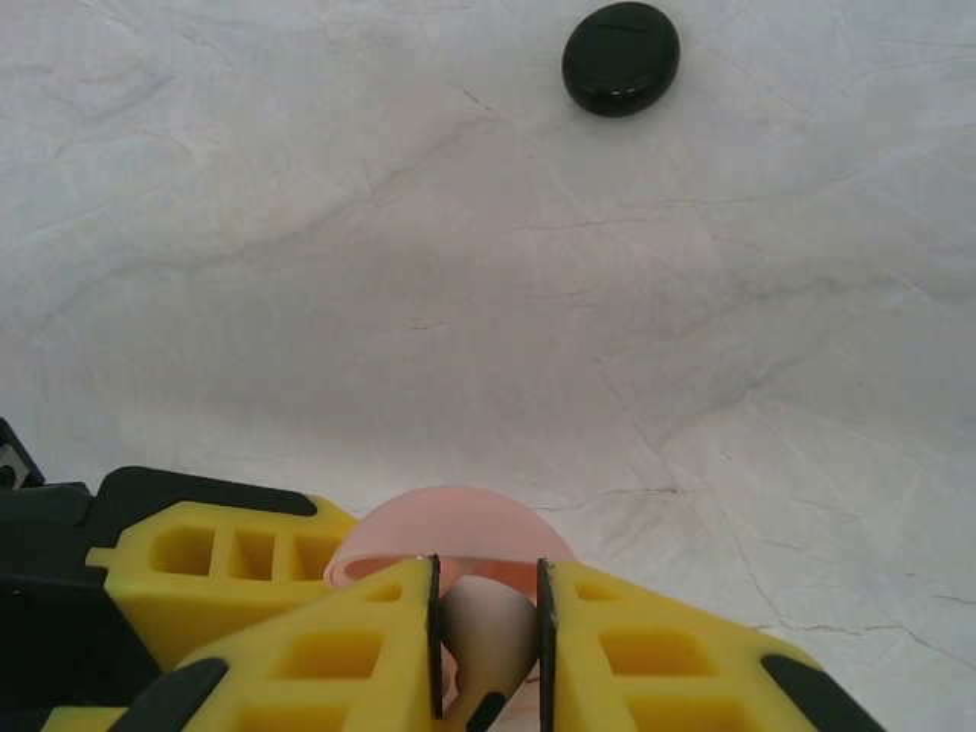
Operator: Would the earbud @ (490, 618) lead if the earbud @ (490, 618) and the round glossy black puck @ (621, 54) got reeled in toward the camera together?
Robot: Yes.
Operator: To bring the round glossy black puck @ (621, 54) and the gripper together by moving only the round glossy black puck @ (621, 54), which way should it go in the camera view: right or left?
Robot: Left.
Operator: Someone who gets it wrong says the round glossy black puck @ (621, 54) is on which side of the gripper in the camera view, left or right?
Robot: Left.
